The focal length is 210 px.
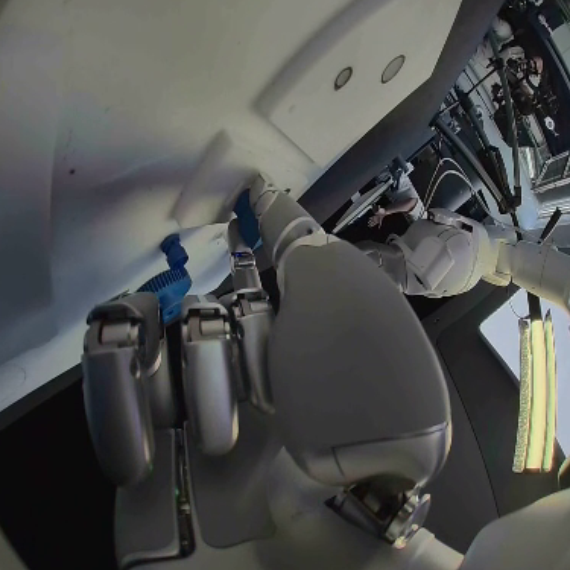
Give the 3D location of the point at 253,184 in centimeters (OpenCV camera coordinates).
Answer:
(-2.0, -4.9, 11.9)

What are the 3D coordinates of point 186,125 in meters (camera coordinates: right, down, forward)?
(-0.038, -0.048, 0.063)

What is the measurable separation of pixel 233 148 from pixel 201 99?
0.088 ft

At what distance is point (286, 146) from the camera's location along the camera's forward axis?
0.124 m

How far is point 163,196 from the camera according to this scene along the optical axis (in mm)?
85

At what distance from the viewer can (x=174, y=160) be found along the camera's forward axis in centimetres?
7.3

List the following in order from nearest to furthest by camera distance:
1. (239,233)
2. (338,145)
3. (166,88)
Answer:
(166,88)
(239,233)
(338,145)

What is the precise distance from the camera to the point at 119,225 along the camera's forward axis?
0.247 feet

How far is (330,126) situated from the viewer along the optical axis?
0.125 meters

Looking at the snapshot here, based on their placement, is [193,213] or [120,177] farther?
[193,213]

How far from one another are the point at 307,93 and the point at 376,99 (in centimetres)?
8.9

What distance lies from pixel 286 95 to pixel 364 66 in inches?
2.03

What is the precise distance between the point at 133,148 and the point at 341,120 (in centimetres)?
13.1

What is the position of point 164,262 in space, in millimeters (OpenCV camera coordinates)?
(-90, -13, 138)

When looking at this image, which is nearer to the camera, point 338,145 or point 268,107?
point 268,107

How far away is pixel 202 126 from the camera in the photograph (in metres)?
0.070

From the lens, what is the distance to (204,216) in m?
0.114

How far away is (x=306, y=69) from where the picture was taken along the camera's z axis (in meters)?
0.069

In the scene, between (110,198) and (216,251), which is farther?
(216,251)

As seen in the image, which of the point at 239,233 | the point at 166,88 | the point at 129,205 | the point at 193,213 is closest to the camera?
the point at 166,88

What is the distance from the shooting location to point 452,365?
5.359ft

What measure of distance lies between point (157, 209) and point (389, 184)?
168.3 cm

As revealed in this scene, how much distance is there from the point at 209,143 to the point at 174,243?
6.1cm
